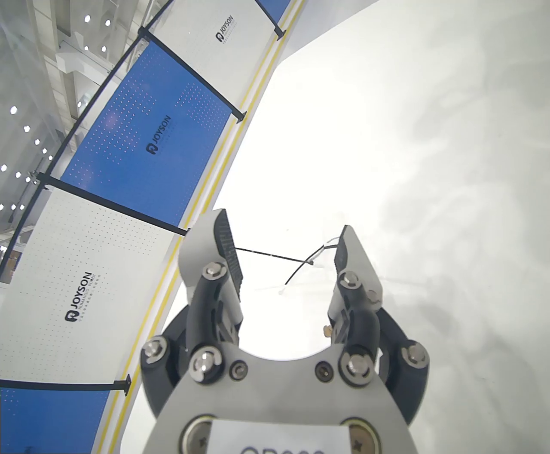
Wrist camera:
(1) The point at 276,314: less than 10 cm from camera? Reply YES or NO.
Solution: NO
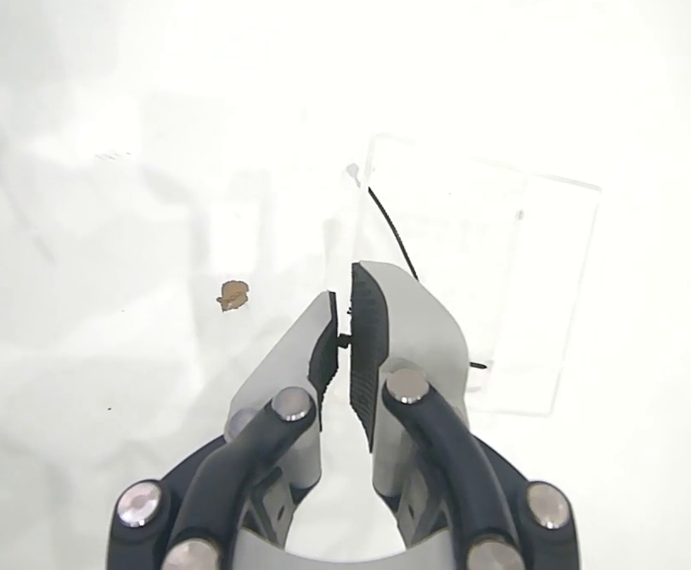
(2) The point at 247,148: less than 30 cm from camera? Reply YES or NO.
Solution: YES
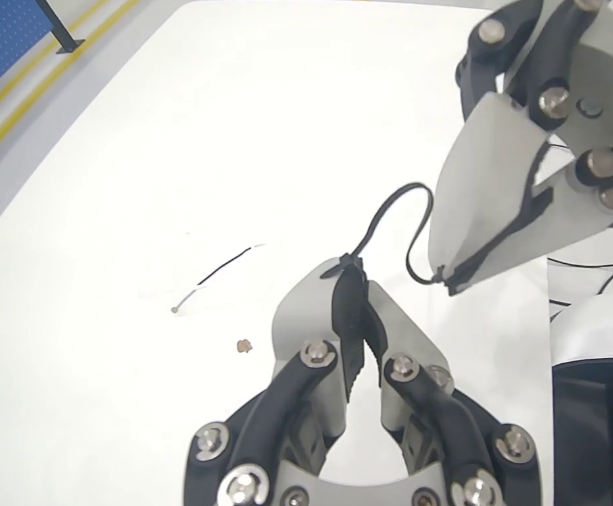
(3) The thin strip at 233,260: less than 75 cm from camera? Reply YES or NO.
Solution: YES
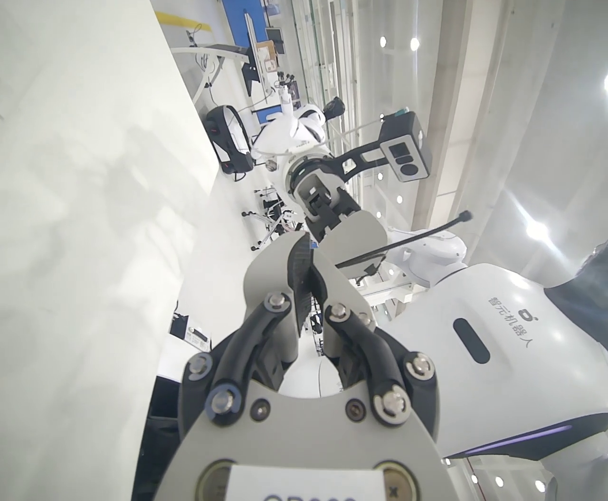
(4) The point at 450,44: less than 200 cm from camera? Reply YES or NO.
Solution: NO
